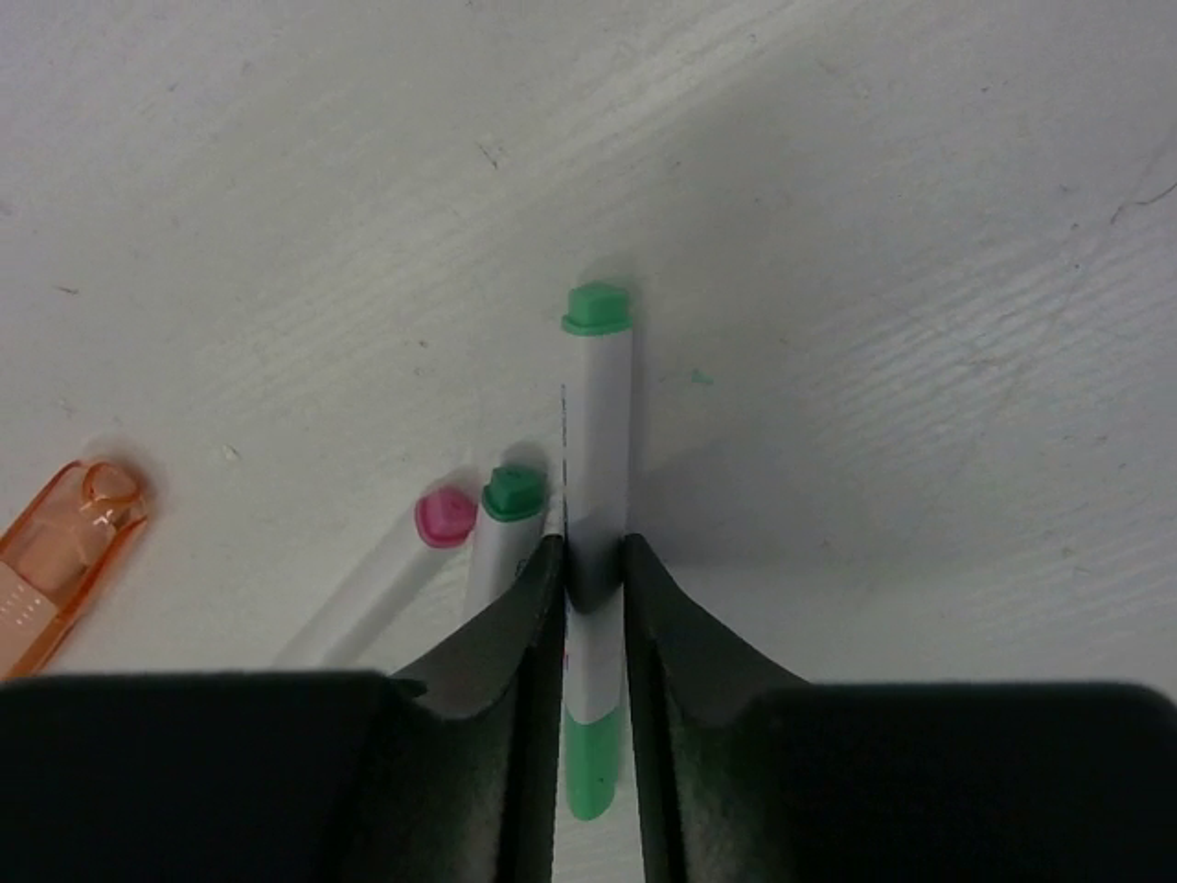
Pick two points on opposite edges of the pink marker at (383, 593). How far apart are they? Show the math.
Physical span: about 1.4 cm
Edges: (357, 569), (402, 610)
Span in the image = sqrt((402 - 357)^2 + (610 - 569)^2) = 61 px
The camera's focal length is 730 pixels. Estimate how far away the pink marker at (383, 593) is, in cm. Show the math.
Depth = focal length * physical span / span in the image = 730 * 1.4 / 61 = 16.8 cm
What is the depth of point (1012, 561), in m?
0.140
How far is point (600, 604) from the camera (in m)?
0.149
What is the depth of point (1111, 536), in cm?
13.5
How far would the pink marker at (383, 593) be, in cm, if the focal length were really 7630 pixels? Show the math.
Depth = focal length * physical span / span in the image = 7630 * 1.4 / 61 = 175.1 cm
